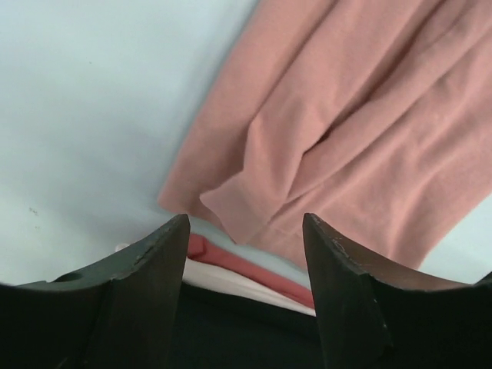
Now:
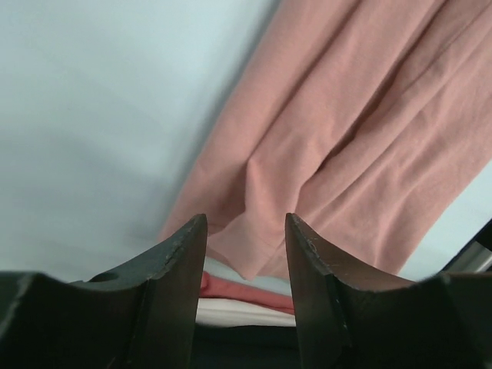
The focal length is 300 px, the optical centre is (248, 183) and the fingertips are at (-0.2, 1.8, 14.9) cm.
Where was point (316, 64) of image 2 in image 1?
[320, 23]
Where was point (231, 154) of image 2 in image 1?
[232, 114]
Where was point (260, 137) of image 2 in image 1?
[263, 99]
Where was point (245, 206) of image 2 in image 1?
[243, 169]
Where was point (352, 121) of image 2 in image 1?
[358, 86]
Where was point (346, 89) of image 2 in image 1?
[351, 51]
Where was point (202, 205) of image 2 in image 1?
[199, 164]
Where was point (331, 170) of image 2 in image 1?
[334, 138]
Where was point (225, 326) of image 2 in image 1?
[214, 290]
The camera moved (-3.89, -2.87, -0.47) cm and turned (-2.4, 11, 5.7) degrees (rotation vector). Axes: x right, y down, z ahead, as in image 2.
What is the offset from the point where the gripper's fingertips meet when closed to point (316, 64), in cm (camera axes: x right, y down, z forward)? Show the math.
Match in image 1: (320, 23)
Lens distortion: small
With the camera's turn undone = (320, 23) rotated by (2.4, -11, -5.7) degrees = (245, 7)
Shift in x = 245 - 316 = -71 px
Pixels from centre = 245 - 248 = -3 px
Depth = (focal length · move right - pixels from centre · move ahead) / shift = (300 · (-3.89) - (-3) · (-0.47)) / (-71) = (-1167 - 1.41) / (-71) = -1168.41 / (-71) = 16.5 cm
Right of the camera = (x - centre x) · depth / focal length = (316 - 248) · 16.5 / 300 = 3.7 cm
Down from the camera = (y - centre y) · depth / focal length = (64 - 183) · 16.5 / 300 = -6.5 cm
Offset = (right, down, depth) - fingertips = (3.7, -6.5, 16.5) - (-0.2, 1.8, 14.9) = (3.9, -8.3, 1.6) cm
Is that point where the fingertips would close? no
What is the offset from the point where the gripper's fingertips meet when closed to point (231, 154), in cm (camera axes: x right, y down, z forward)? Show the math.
Match in image 1: (232, 114)
Lens distortion: small
With the camera's turn undone = (232, 114) rotated by (2.4, -11, -5.7) degrees = (165, 103)
Shift in x = 165 - 231 = -66 px
Pixels from centre = 165 - 248 = -83 px
Depth = (focal length · move right - pixels from centre · move ahead) / shift = (300 · (-3.89) - (-83) · (-0.47)) / (-66) = (-1167 - 39.01) / (-66) = -1206.01 / (-66) = 18.3 cm
Right of the camera = (x - centre x) · depth / focal length = (231 - 248) · 18.3 / 300 = -1.0 cm
Down from the camera = (y - centre y) · depth / focal length = (154 - 183) · 18.3 / 300 = -1.8 cm
Offset = (right, down, depth) - fingertips = (-1.0, -1.8, 18.3) - (-0.2, 1.8, 14.9) = (-0.8, -3.6, 3.4) cm
Is that point where the fingertips would close? no
